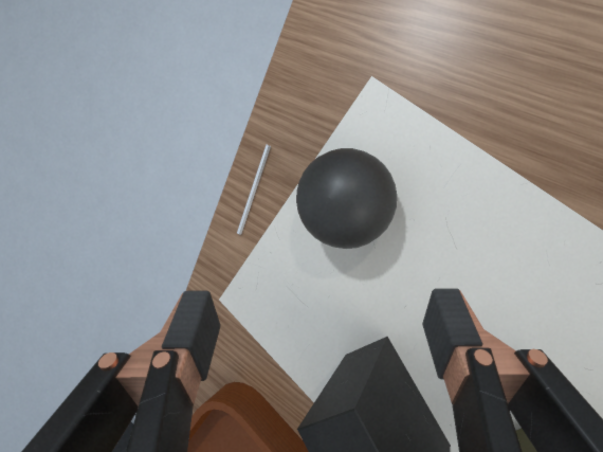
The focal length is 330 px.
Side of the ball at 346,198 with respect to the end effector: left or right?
right

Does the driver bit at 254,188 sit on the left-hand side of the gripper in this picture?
yes

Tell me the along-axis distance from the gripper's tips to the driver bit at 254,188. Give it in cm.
16.3 centimeters

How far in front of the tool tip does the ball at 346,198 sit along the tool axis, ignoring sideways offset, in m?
0.078 meters

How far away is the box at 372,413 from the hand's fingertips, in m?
0.098 meters

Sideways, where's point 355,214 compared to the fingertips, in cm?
right by 2.1 centimeters

